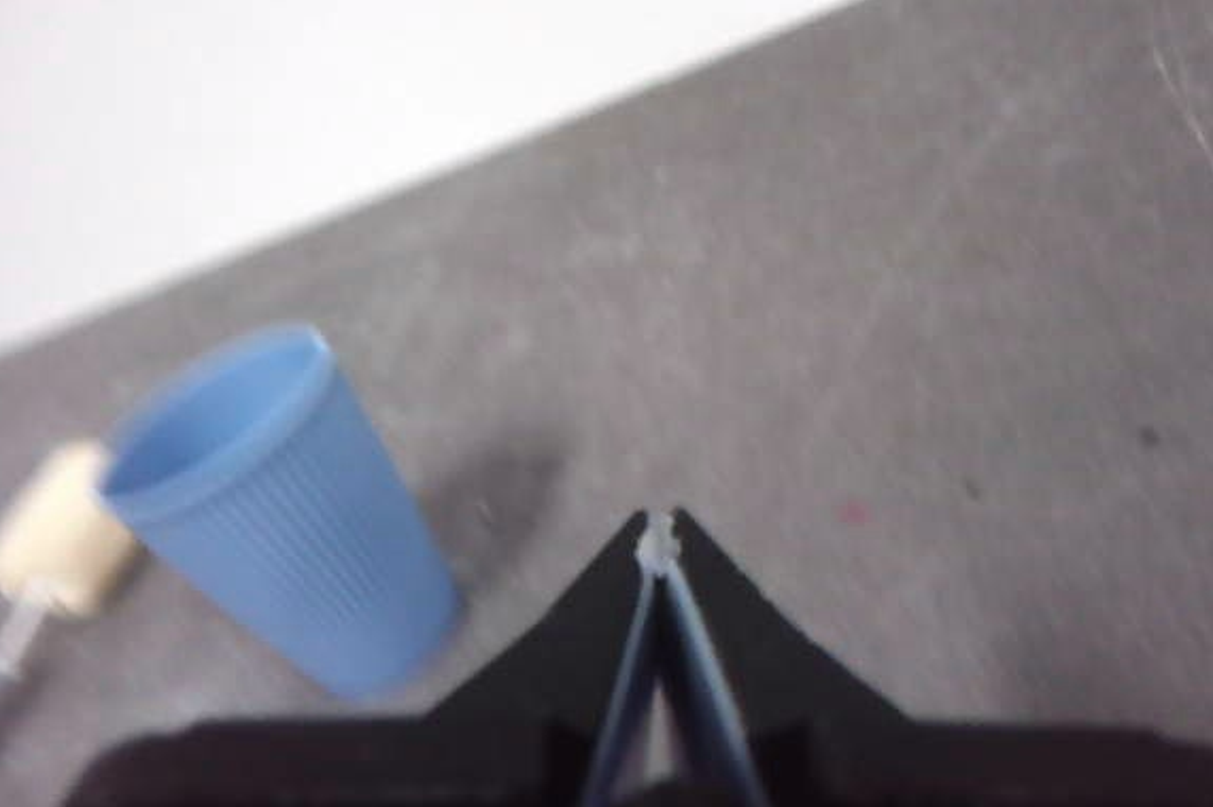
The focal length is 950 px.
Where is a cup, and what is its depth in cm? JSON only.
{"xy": [283, 502], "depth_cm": 28.3}
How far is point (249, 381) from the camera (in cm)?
33.3
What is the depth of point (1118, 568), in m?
0.247
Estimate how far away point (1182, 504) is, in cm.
25.5
